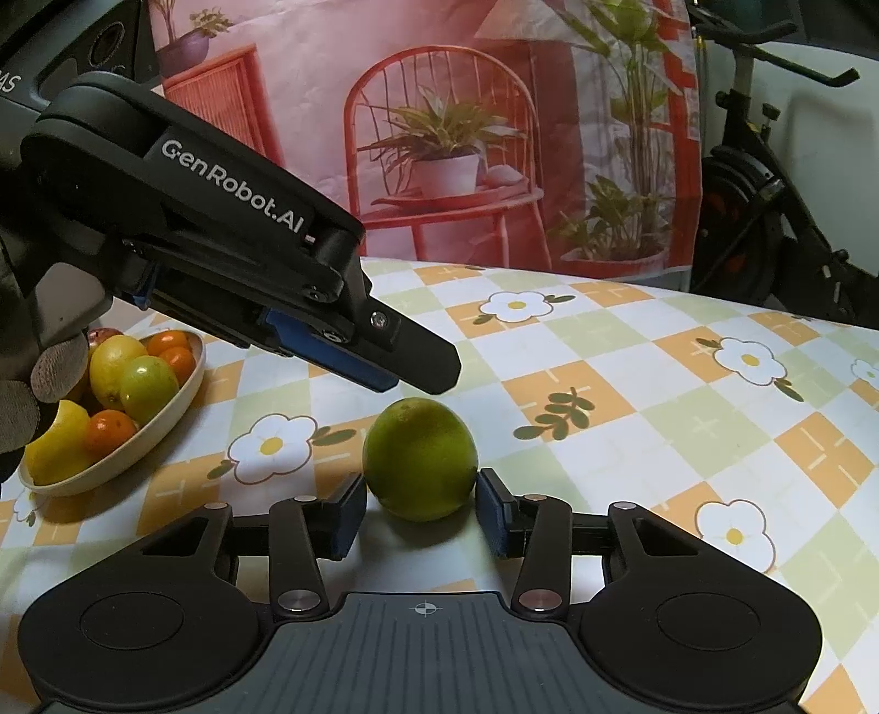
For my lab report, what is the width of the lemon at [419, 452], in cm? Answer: 3.9
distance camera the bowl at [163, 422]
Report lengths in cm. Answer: 21.5
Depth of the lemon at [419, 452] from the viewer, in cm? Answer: 12.7
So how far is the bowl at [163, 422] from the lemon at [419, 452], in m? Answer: 0.180
